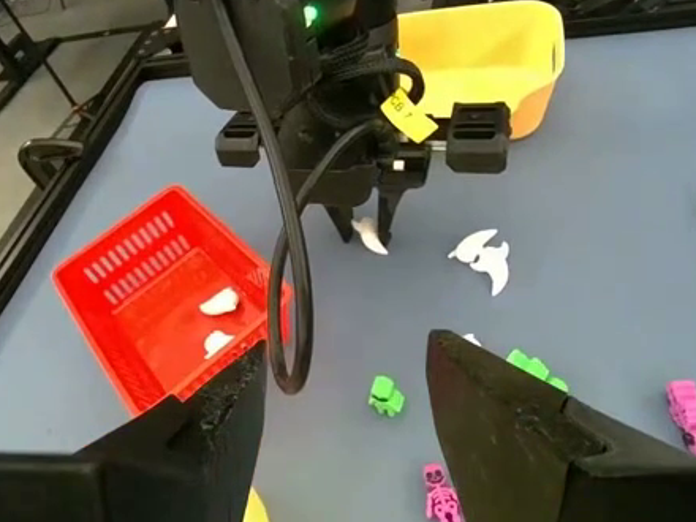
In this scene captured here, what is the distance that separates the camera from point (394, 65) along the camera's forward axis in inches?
10.42

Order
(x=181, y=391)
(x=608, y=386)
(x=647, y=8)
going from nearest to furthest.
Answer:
(x=181, y=391) → (x=608, y=386) → (x=647, y=8)

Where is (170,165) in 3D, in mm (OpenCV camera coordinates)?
(-173, -93, 483)

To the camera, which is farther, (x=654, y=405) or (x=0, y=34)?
(x=0, y=34)

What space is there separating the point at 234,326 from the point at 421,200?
0.557 ft

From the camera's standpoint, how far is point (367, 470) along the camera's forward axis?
0.286 m

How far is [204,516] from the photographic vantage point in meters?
0.058

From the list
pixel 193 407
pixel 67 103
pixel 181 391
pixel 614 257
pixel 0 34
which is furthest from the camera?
pixel 0 34

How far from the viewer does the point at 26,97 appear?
2430 millimetres

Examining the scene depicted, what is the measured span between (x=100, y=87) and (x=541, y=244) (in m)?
2.495

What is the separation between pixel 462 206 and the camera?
1.281 ft

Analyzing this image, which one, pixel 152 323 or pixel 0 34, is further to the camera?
pixel 0 34

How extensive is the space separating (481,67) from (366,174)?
0.270 m

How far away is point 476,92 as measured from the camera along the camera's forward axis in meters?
0.460

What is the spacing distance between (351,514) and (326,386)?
0.249 feet

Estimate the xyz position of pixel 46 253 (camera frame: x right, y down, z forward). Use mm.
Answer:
(-274, -7, 438)

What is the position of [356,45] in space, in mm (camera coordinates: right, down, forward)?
(4, -105, 252)

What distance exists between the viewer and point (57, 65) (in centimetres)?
255.6

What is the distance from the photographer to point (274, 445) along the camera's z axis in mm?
301

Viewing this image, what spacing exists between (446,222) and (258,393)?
314mm

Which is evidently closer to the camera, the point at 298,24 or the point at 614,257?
the point at 298,24

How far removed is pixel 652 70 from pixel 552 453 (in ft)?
1.551

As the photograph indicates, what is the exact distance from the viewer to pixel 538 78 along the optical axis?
0.437 m
